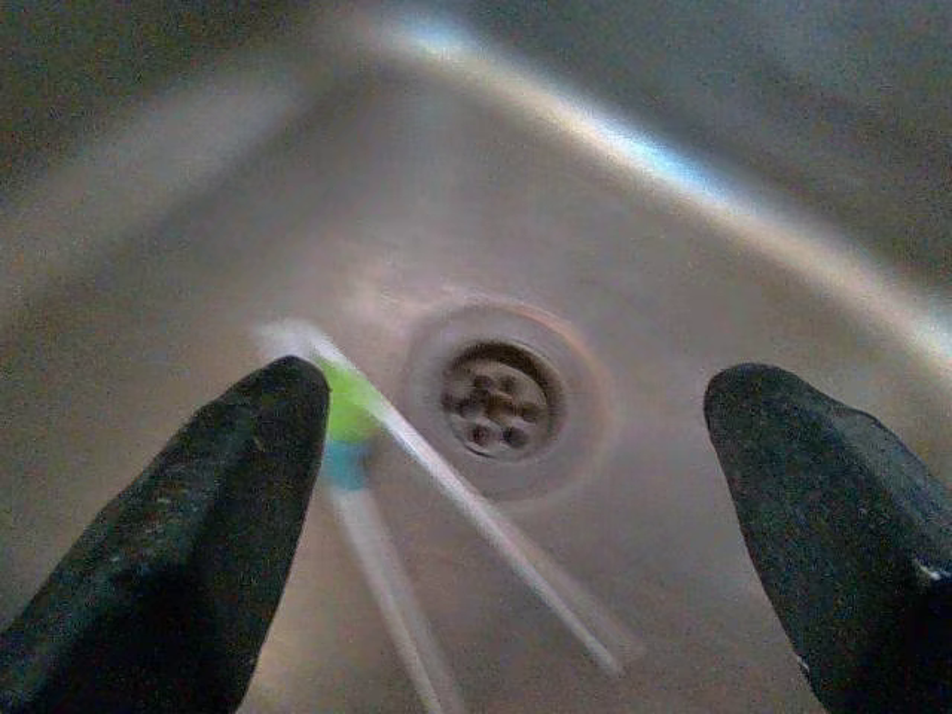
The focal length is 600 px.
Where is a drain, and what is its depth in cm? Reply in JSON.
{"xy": [500, 393], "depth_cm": 25.1}
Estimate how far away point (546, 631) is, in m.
0.21
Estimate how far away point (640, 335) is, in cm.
26.8
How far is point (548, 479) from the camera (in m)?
0.24
